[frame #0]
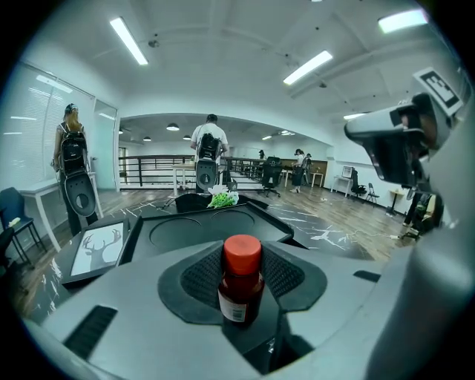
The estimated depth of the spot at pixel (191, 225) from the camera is 18 cm.
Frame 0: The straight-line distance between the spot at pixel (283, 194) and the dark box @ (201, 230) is 341 cm.
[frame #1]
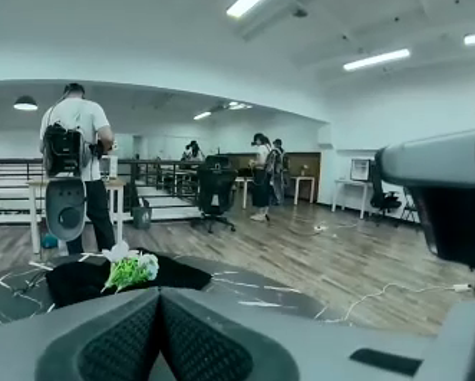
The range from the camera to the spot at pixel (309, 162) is 597 cm.
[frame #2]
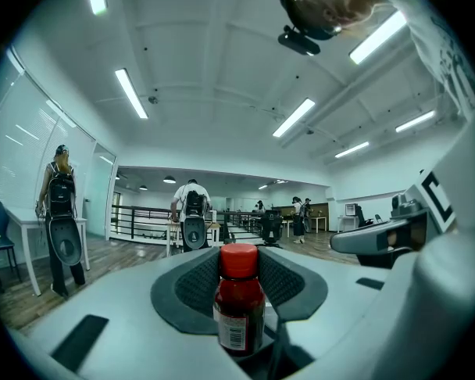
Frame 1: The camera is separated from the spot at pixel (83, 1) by 192 cm.
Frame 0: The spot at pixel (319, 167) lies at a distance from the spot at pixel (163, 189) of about 653 cm.
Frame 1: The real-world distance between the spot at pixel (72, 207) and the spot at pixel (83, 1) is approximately 311 cm.
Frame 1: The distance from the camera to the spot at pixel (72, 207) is 119 cm.
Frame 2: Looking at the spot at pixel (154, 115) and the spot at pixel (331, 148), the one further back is the spot at pixel (331, 148).
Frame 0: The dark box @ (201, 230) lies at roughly 17 cm from the camera.
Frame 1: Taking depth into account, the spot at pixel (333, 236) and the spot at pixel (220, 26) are 390 cm apart.
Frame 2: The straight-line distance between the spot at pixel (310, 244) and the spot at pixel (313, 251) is 66 cm.
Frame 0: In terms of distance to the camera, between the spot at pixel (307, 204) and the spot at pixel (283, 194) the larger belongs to the spot at pixel (283, 194).
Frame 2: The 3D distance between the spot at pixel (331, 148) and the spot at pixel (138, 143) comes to 647 cm.
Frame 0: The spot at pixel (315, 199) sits 302 cm from the camera.
